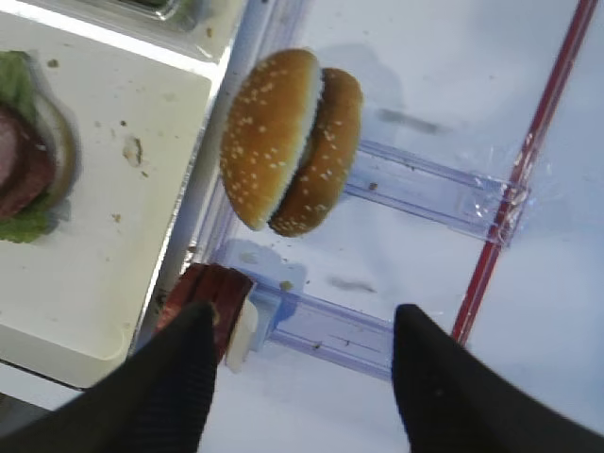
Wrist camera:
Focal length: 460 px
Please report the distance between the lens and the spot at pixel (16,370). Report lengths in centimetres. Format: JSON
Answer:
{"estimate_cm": 32.0}
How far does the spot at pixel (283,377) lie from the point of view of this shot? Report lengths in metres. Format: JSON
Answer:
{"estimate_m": 0.306}
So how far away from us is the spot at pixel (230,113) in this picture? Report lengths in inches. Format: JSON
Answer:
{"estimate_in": 8.8}
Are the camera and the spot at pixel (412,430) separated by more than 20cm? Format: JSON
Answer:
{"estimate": false}
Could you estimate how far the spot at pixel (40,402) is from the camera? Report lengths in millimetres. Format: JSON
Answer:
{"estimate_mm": 321}
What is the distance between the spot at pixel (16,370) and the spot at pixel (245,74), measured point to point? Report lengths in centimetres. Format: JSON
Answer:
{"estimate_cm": 25.6}
